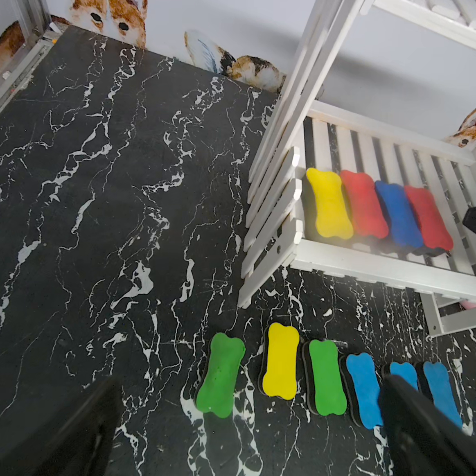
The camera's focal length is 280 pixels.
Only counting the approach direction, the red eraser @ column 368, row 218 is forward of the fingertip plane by 0.168 m.
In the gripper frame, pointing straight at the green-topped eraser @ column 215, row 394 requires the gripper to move down.
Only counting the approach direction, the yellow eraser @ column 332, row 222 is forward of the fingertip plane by 0.156 m.
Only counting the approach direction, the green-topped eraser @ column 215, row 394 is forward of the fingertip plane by 0.114 m.
